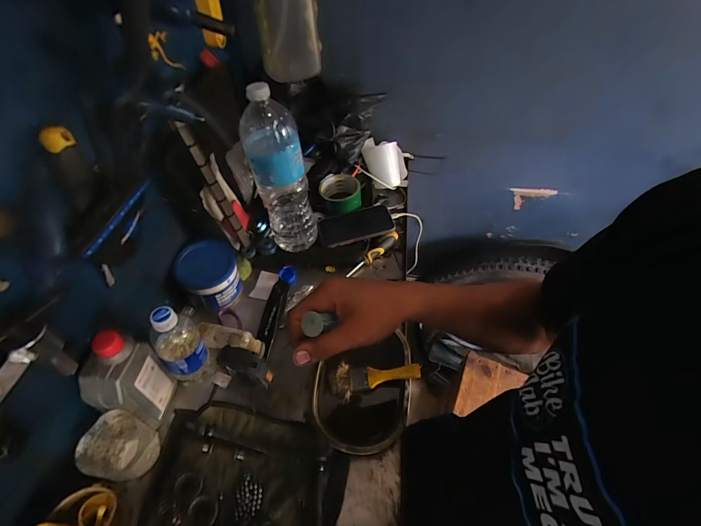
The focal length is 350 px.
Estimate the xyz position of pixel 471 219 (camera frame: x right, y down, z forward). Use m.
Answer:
(0.401, -0.145, 1.149)

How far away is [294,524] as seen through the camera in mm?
451

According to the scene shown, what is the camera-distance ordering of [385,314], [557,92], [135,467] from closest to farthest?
[385,314]
[135,467]
[557,92]

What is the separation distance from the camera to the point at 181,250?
2.013 feet

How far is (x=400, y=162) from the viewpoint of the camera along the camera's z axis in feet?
3.13

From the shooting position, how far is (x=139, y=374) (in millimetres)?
459

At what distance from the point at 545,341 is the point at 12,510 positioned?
611mm

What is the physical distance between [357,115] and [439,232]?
581 mm

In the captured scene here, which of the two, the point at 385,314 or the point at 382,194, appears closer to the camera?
the point at 385,314

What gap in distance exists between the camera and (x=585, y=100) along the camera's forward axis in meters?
0.83

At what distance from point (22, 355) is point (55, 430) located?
0.14m

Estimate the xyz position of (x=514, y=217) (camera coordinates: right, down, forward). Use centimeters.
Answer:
(52.3, -14.4, 110.9)

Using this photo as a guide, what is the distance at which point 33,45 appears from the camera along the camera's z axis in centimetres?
29.3

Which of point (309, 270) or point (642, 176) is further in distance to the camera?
point (642, 176)

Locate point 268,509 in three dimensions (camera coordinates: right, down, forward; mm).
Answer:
(-109, 328, 462)

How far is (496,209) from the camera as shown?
110.0cm

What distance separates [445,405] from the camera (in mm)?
1309

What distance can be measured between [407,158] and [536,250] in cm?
56.9

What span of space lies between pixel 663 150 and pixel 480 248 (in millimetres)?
540

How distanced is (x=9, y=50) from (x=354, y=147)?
1.956 feet

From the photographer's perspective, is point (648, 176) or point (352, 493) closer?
point (352, 493)

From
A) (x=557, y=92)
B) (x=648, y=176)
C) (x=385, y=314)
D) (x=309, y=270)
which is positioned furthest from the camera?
(x=648, y=176)

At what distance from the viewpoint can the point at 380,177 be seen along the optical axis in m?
0.83
